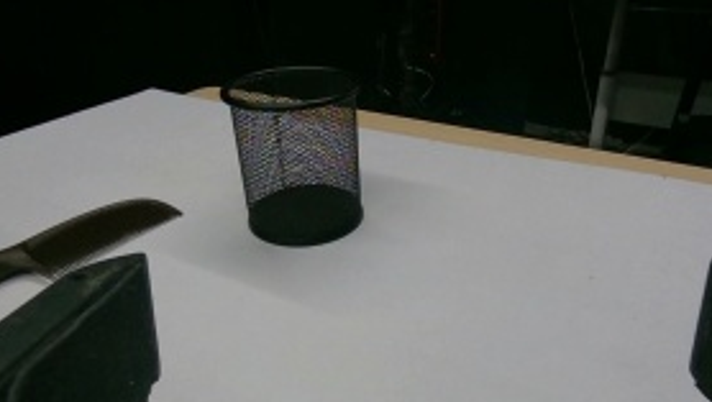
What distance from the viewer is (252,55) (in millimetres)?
1699

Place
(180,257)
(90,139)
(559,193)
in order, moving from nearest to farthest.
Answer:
(180,257) → (559,193) → (90,139)

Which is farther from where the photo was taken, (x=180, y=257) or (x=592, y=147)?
(x=592, y=147)

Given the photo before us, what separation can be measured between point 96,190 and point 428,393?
0.340 m

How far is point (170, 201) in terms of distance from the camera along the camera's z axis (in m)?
0.444

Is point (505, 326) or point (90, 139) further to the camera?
point (90, 139)

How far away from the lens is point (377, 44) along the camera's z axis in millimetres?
2020

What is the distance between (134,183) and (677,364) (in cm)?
41.5

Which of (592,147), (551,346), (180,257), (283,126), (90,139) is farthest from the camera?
(592,147)

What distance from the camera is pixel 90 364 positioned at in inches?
2.77

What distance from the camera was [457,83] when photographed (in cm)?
209.6

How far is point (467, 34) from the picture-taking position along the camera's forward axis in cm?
199.7

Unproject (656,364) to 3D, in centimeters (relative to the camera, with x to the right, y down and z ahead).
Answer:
(14.6, 7.9, 26.0)

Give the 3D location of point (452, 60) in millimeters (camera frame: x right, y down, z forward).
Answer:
(355, -517, 2075)

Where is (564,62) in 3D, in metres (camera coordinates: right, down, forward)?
(0.695, -0.459, 1.857)

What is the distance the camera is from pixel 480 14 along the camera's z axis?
1940 mm

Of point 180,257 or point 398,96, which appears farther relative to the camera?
point 398,96

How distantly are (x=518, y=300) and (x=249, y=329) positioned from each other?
0.151 m

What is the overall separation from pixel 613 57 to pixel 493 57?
1.618ft

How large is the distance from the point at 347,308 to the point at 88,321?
0.249 meters

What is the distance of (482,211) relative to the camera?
405mm

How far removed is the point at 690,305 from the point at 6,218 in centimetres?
47.1

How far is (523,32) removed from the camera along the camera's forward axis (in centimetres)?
186.2
